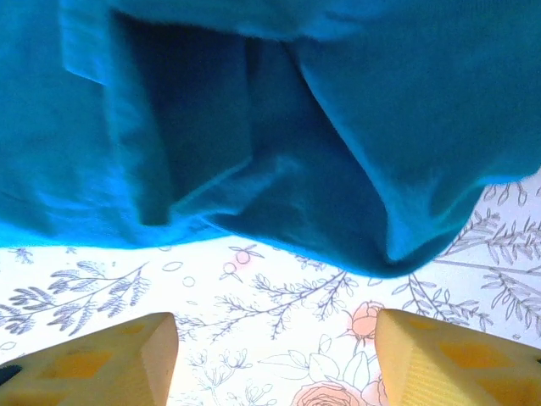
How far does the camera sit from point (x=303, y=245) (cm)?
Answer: It's about 11.4 cm away.
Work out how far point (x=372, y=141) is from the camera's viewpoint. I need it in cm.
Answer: Approximately 9.7 cm.
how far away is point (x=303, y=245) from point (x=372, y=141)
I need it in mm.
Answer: Just about 41 mm.
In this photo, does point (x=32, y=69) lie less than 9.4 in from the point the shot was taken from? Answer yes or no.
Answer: yes
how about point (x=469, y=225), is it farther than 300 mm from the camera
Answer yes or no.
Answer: no
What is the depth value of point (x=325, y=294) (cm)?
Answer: Estimated at 15.7 cm.
